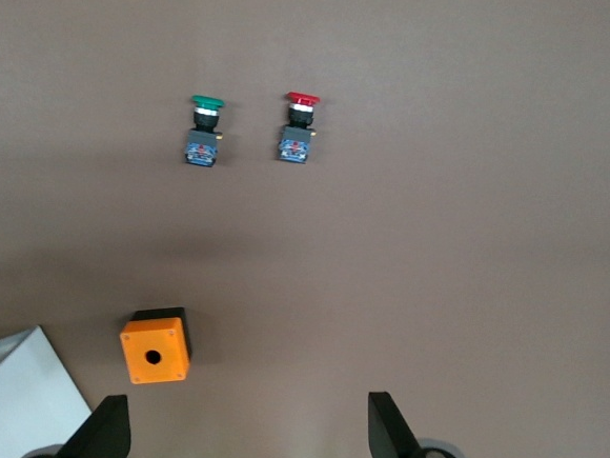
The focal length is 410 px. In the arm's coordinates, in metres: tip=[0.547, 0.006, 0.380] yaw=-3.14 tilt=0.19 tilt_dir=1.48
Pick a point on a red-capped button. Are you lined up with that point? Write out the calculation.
Red-capped button: at (297, 126)
Going straight down, the gripper lands at: (269, 207)
Gap right in the picture ~ 0.035 m
Gap up in the picture ~ 0.101 m
Picture right, in the arm's axes = (cos(yaw), sin(yaw)) = (cos(-3.14), sin(-3.14)) = (-1.000, -0.002)
Picture up, in the arm's axes = (-sin(yaw), cos(yaw)) = (0.002, -1.000)
Move = gap right * picture right + gap up * picture up = 0.035 * (-1.000, -0.002) + 0.101 * (0.002, -1.000) = (-0.035, -0.101) m
Goal = tip + move = (0.547, 0.006) + (-0.035, -0.101) = (0.512, -0.095) m
Length of the move = sqrt((-0.035)**2 + (-0.101)**2) = 0.107 m
Lined up (within 0.02 m)? 0.107 >= 0.02, so no
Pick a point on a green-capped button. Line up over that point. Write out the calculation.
Green-capped button: at (207, 128)
Going straight down, the gripper lands at: (269, 207)
Gap right in the picture ~ -0.071 m
Gap up in the picture ~ 0.099 m
Picture right, in the arm's axes = (cos(yaw), sin(yaw)) = (cos(-3.14), sin(-3.14)) = (-1.000, -0.002)
Picture up, in the arm's axes = (-sin(yaw), cos(yaw)) = (0.002, -1.000)
Move = gap right * picture right + gap up * picture up = -0.071 * (-1.000, -0.002) + 0.099 * (0.002, -1.000) = (0.071, -0.099) m
Goal = tip + move = (0.547, 0.006) + (0.071, -0.099) = (0.618, -0.093) m
Length of the move = sqrt(0.071**2 + (-0.099)**2) = 0.122 m
Lined up before the move (within 0.02 m)? 0.122 >= 0.02, so no
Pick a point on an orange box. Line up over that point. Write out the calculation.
Orange box: at (155, 349)
Going straight down, the gripper lands at: (269, 207)
Gap right in the picture ~ -0.149 m
Gap up in the picture ~ -0.172 m
Picture right, in the arm's axes = (cos(yaw), sin(yaw)) = (cos(-3.14), sin(-3.14)) = (-1.000, -0.002)
Picture up, in the arm's axes = (-sin(yaw), cos(yaw)) = (0.002, -1.000)
Move = gap right * picture right + gap up * picture up = -0.149 * (-1.000, -0.002) + (-0.172) * (0.002, -1.000) = (0.149, 0.172) m
Goal = tip + move = (0.547, 0.006) + (0.149, 0.172) = (0.696, 0.178) m
Length of the move = sqrt(0.149**2 + 0.172**2) = 0.228 m
Lined up before the move (within 0.02 m)? 0.228 >= 0.02, so no
